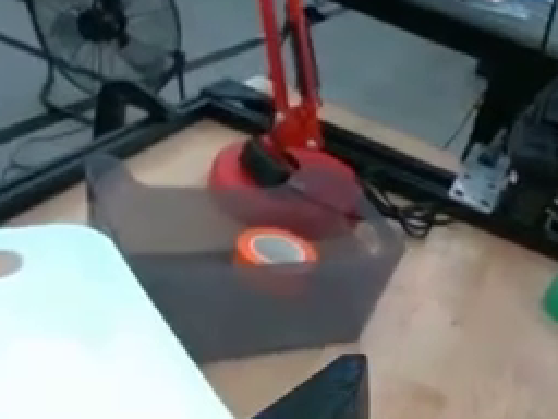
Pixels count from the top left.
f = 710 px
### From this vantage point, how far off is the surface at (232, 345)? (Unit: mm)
Roughly 476 mm from the viewpoint.

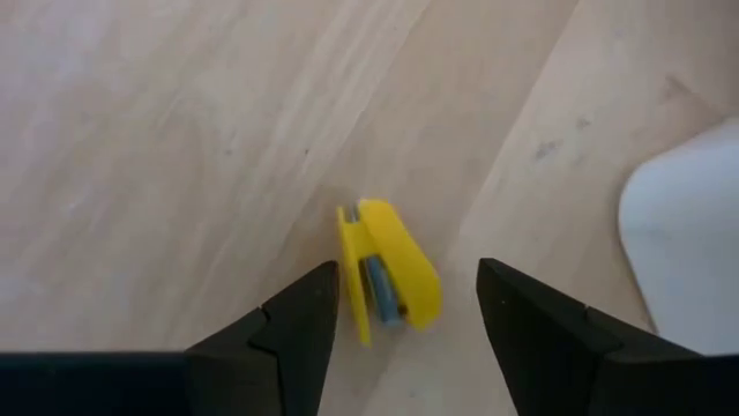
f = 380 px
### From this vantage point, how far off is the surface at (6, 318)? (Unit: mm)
Roughly 95 mm from the viewpoint.

